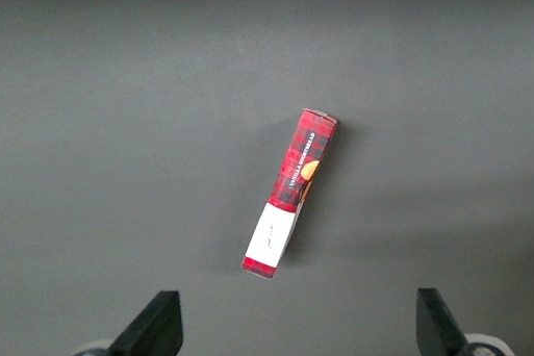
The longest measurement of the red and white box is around 0.221m.
